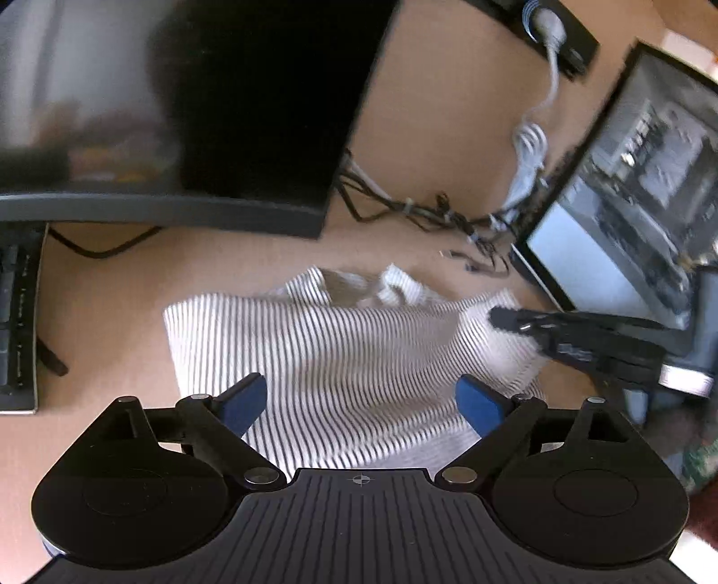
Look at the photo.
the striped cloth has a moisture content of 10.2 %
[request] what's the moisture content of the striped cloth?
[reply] 10.2 %
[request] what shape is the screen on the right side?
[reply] rectangular, seen tilted
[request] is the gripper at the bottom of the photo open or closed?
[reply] it's open, with its two blue-tipped fingers spread apart.
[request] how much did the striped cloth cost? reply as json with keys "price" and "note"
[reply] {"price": null, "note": "can't tell the price from a photo"}
[request] The dark curved monitor at (180, 112) — depth?
[reply] The range from the camera to the dark curved monitor at (180, 112) is 12.0 cm.
